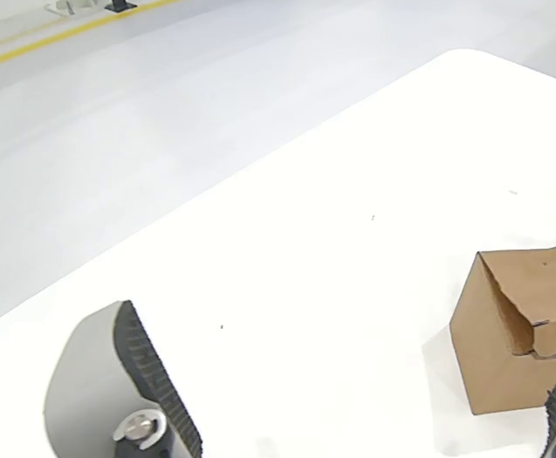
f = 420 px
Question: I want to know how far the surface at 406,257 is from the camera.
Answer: 36.3 cm or so.

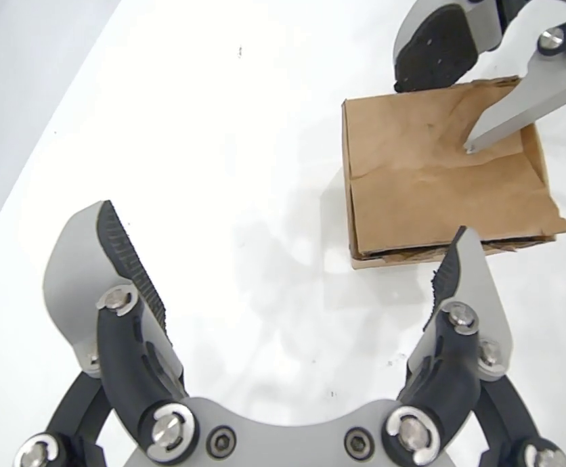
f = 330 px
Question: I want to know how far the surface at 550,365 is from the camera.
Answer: 18.9 cm or so.

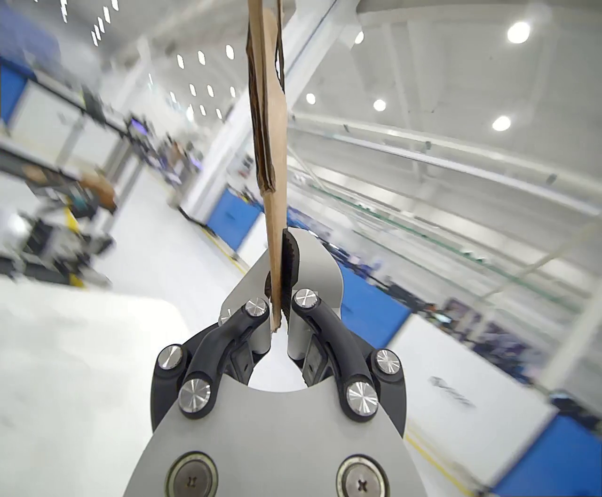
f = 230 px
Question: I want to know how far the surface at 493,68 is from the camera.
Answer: 228.2 cm or so.

